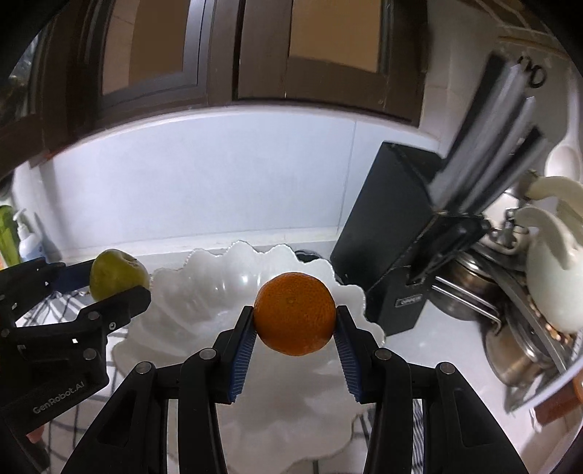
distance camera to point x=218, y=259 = 11.8 in
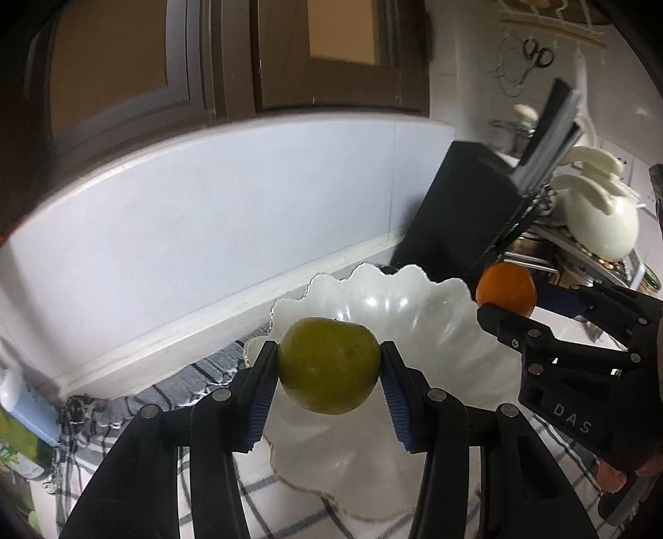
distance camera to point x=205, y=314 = 11.2 in
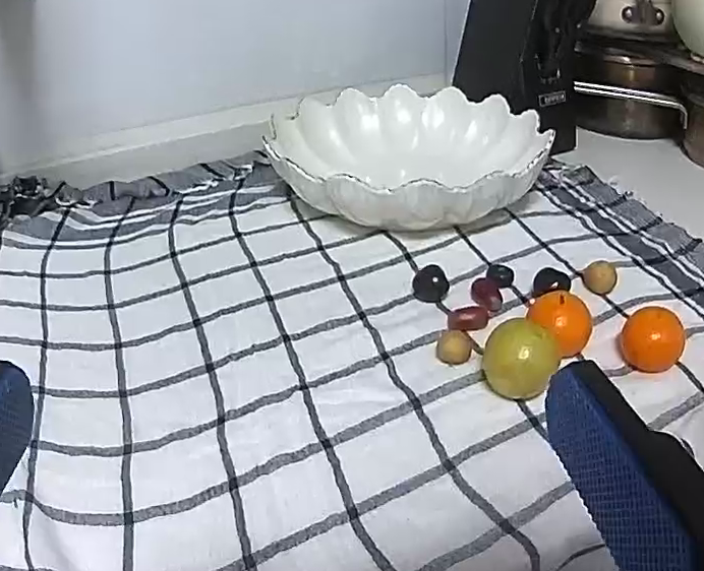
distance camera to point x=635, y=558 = 3.2 in
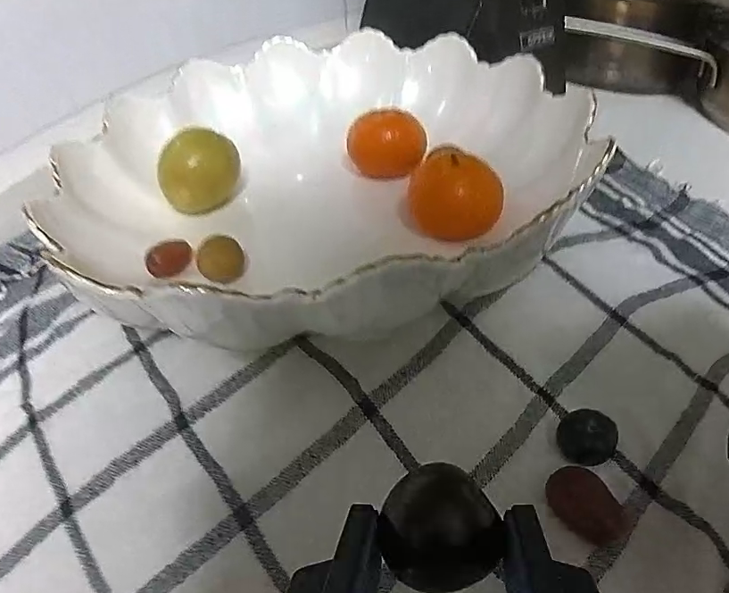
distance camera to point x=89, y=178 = 10.8 in
